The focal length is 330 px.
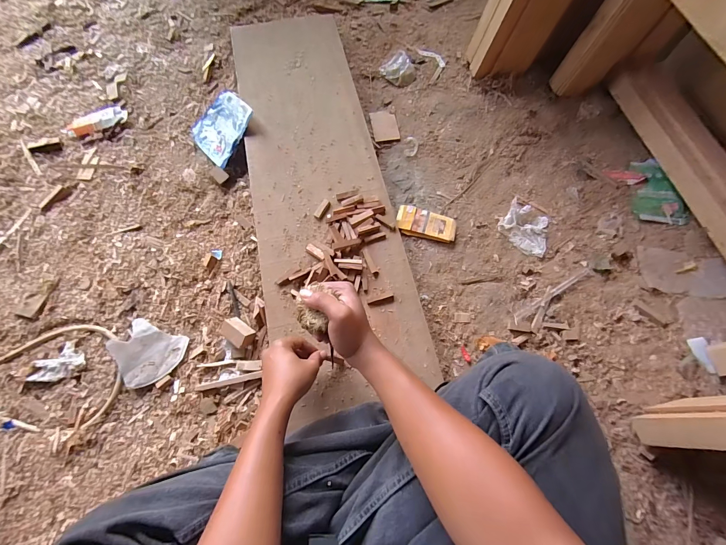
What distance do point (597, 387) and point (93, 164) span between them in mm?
1182

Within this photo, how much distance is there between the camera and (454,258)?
2.243 ft

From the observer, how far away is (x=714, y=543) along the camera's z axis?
0.516 metres

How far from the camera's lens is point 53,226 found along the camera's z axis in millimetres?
741

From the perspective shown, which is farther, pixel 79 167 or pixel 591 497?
pixel 79 167

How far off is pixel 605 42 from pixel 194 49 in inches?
40.75

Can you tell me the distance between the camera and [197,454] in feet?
1.863

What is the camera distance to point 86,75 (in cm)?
92.4

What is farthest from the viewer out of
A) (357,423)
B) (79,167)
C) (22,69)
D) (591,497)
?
(22,69)

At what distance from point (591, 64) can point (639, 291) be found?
50.9cm

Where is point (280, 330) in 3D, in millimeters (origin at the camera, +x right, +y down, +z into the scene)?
(-147, 103, 595)

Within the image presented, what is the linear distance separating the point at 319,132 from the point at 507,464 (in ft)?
2.311

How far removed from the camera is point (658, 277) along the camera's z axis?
65.7 cm

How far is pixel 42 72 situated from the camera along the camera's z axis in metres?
0.937

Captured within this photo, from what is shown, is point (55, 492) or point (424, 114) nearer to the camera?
point (55, 492)

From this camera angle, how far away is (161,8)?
1040 mm

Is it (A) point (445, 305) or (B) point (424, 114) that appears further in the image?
(B) point (424, 114)

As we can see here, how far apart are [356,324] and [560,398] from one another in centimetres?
21.8

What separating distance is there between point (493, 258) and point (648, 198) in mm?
373

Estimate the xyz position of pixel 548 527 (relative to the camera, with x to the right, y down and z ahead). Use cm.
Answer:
(14.3, 19.6, 25.7)

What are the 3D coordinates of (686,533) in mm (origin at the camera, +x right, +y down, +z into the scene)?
(502, 403, 519)

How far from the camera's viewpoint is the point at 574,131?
0.789 m

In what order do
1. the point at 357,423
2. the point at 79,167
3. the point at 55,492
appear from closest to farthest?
the point at 357,423
the point at 55,492
the point at 79,167
